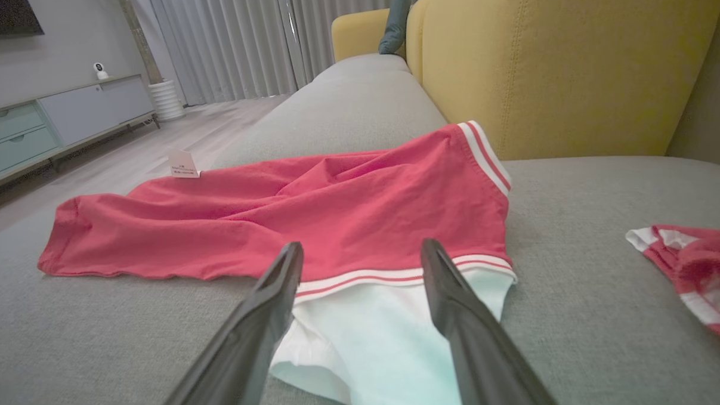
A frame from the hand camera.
pixel (509, 77) to pixel (275, 74) straight line (m)	3.621
estimated depth of pixel (275, 74) (m)	3.605
pixel (96, 218) depth from viewpoint (m)	0.266
camera distance difference pixel (278, 89) vs pixel (632, 223) (m)	3.446
